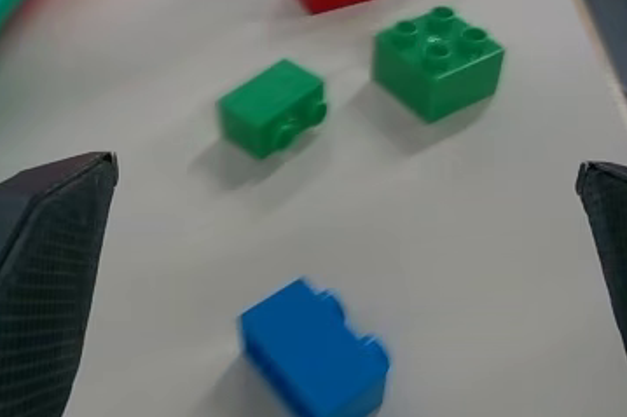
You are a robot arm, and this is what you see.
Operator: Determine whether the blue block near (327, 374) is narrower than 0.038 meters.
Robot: Yes.
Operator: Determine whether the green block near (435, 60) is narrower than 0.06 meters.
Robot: Yes.
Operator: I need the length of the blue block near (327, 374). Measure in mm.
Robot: Roughly 34 millimeters.
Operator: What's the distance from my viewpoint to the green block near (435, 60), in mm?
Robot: Roughly 220 millimeters.
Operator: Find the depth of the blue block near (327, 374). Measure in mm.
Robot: Roughly 150 millimeters.
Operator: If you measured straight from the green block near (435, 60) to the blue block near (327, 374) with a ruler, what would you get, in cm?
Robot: Roughly 11.0 centimeters.
